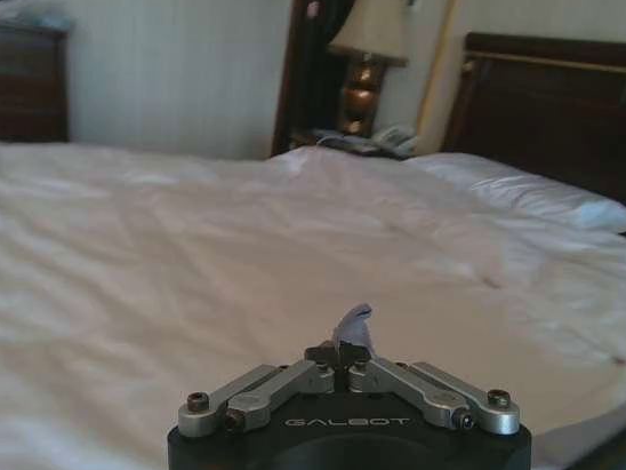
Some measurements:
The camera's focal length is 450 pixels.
depth to the surface at (x=539, y=173) (m): 1.91
farther item, the surface at (x=49, y=445) vs the surface at (x=318, y=197): surface at (x=318, y=197)
shallower of the surface at (x=87, y=436) and the surface at (x=559, y=90): surface at (x=87, y=436)
camera-to-surface at (x=213, y=18) distance (m): 3.22
